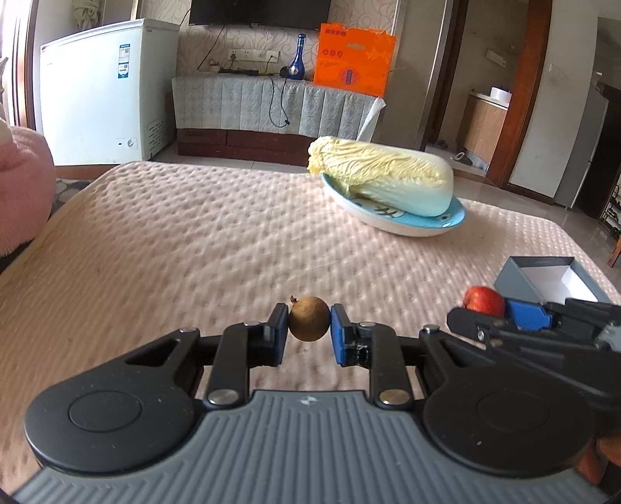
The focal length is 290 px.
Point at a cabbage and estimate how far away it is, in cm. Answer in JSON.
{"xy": [384, 178], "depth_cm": 34.3}
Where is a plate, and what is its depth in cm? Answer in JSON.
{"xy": [392, 223], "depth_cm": 30.5}
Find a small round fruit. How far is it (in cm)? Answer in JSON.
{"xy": [309, 319], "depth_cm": 13.0}
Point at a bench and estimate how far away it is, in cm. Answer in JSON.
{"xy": [194, 240], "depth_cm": 27.2}
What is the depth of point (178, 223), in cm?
29.0
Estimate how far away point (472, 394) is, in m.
0.057
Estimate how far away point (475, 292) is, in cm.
17.5
